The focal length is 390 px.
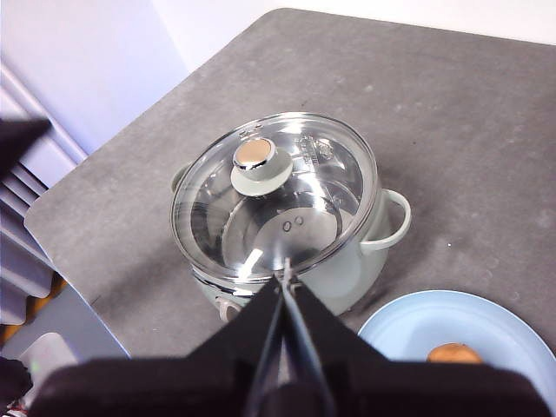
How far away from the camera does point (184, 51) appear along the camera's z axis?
150.4 centimetres

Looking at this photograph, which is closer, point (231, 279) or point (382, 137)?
point (231, 279)

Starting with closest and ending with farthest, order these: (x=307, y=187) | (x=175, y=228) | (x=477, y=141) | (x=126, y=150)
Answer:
(x=175, y=228), (x=307, y=187), (x=477, y=141), (x=126, y=150)

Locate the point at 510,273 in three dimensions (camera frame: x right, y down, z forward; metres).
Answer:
(0.255, 0.075, 0.445)

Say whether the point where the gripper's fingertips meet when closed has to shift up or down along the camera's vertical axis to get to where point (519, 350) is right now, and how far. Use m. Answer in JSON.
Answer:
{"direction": "down", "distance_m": 0.117}

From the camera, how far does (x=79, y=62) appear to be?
131.4 centimetres

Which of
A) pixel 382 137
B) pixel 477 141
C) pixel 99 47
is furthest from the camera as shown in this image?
pixel 99 47

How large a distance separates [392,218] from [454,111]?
22.7 centimetres

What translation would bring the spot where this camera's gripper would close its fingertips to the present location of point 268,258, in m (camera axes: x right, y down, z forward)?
(-0.023, 0.043, 0.394)

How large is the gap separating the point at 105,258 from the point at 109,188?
166 millimetres

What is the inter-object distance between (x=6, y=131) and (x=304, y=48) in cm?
68.0

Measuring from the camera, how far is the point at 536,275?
43.5 cm

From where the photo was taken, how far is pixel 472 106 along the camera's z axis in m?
0.61

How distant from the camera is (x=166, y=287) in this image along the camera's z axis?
56.9 cm

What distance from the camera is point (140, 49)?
56.10 inches

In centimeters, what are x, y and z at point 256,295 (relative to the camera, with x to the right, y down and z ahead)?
(-0.8, 2.5, 11.0)

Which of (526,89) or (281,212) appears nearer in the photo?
(281,212)

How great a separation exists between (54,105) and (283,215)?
3.749 feet

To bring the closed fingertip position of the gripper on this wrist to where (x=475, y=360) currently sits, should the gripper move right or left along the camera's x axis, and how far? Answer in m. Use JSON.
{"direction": "right", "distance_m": 0.171}

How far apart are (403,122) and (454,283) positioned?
0.29 metres

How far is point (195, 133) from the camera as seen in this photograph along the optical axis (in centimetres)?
77.7

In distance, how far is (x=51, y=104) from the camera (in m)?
1.32

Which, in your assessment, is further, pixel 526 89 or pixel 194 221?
pixel 526 89

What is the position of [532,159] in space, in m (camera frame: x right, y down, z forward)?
(0.331, -0.064, 0.526)

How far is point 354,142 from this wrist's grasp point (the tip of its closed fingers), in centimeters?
34.2

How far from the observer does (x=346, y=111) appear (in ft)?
2.26

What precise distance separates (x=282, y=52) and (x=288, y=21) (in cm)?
13.6
